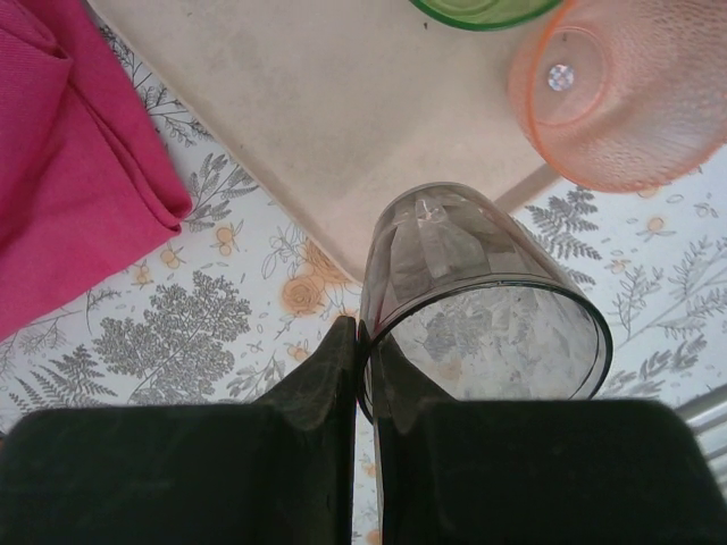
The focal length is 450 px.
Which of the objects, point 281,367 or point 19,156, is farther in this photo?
point 281,367

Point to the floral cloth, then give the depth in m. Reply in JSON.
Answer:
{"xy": [182, 329], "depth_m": 0.342}

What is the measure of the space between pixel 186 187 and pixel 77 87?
0.267 feet

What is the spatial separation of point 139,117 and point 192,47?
0.178 ft

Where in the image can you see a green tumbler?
(483, 9)

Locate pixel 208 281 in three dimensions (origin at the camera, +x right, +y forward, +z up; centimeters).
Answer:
(-10.9, 32.1, -0.5)

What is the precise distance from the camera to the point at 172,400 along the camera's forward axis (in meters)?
0.374

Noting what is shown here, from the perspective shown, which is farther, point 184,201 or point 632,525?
point 184,201

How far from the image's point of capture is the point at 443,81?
0.248m

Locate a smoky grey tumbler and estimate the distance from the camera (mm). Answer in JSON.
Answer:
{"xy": [454, 261], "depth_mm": 120}

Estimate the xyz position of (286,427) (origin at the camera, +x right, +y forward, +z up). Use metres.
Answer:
(-0.007, 0.041, -0.014)

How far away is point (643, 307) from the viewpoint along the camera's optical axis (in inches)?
11.63

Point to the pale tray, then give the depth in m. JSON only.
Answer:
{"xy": [341, 114], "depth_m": 0.261}

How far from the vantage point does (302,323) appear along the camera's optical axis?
32.8 centimetres

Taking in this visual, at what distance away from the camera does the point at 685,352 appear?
0.307 m

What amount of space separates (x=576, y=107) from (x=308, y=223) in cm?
17.2

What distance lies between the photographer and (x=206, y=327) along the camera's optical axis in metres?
0.339

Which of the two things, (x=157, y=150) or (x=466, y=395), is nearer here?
(x=466, y=395)

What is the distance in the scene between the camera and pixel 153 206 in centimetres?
27.0

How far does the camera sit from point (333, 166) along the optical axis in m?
0.274

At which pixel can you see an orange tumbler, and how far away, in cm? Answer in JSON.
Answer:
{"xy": [636, 102], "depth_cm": 21.6}

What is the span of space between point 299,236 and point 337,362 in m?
0.206
